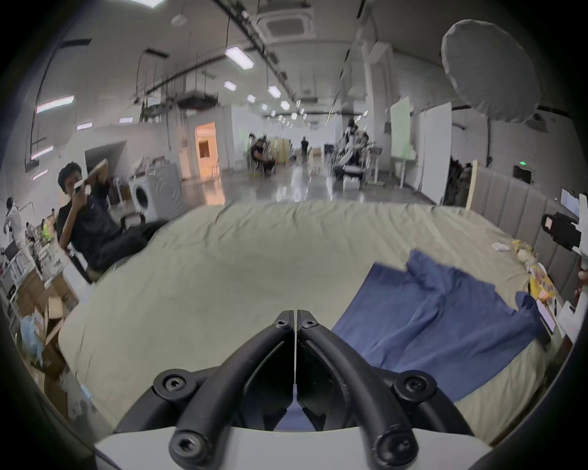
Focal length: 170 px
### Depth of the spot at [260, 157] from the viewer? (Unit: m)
About 4.517 meters.

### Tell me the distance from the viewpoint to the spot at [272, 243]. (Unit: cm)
Looks like 57.2 centimeters.

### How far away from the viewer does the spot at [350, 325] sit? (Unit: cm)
I'd say 28.5 centimeters.

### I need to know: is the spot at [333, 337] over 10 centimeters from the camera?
no

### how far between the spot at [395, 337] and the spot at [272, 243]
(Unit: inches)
Roughly 17.5 inches in a straight line.

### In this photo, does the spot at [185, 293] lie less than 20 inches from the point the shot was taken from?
yes

